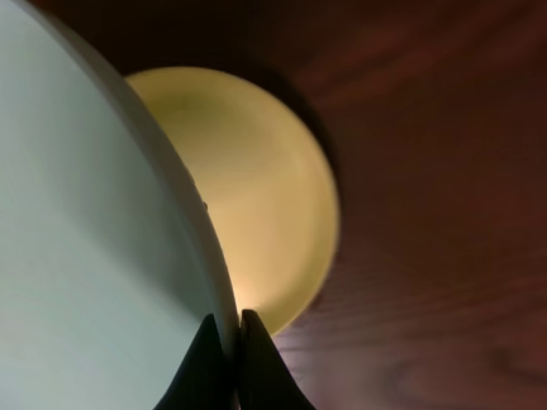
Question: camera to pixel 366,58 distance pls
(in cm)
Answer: It's 25.2cm away.

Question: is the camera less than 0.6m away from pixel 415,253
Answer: Yes

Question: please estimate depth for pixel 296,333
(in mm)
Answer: Approximately 289mm.

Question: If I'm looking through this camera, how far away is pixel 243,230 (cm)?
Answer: I'd estimate 26.6cm.

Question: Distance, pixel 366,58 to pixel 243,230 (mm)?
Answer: Estimated: 129mm.

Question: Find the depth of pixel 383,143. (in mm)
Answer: I'd estimate 263mm.

